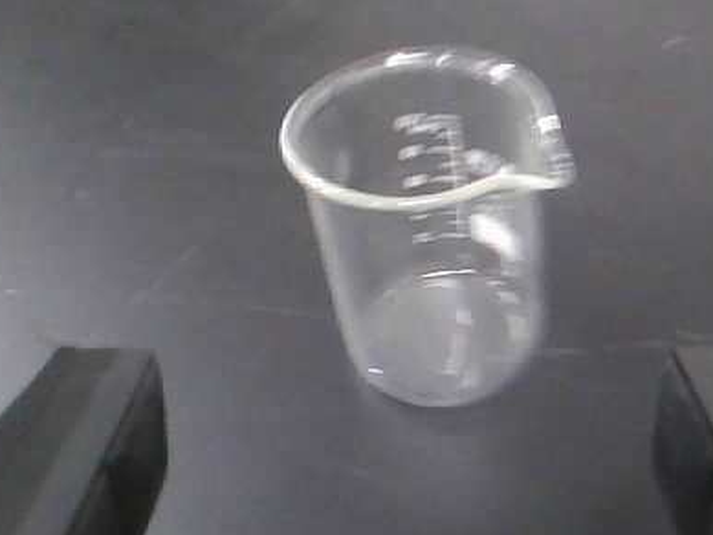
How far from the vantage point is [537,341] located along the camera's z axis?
0.249 m

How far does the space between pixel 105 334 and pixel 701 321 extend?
17.1cm

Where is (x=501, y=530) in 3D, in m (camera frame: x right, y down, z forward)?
(0.033, 0.060, 0.213)

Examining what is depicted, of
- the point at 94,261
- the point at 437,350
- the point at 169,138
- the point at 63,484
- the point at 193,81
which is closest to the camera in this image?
the point at 63,484

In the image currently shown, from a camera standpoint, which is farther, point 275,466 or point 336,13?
point 336,13

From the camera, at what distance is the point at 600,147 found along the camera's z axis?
30.9cm

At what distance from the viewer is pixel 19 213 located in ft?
1.060

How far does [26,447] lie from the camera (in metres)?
0.093

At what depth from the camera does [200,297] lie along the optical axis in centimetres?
28.2

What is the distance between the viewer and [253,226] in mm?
303

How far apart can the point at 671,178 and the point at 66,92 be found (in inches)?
9.57

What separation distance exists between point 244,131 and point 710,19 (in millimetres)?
194

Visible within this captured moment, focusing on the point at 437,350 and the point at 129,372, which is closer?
the point at 129,372

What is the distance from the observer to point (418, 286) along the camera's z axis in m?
0.247

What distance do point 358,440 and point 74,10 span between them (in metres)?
0.291

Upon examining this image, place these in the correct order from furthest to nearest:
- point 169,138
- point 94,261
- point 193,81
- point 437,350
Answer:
point 193,81 > point 169,138 > point 94,261 > point 437,350

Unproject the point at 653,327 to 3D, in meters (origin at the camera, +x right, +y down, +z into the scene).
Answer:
(0.082, 0.016, 0.249)

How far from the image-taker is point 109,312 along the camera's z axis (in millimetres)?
282

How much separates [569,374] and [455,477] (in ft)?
0.139

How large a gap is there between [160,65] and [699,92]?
0.719 ft

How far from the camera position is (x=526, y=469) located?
8.76 inches

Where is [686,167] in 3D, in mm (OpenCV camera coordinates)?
(110, -33, 295)
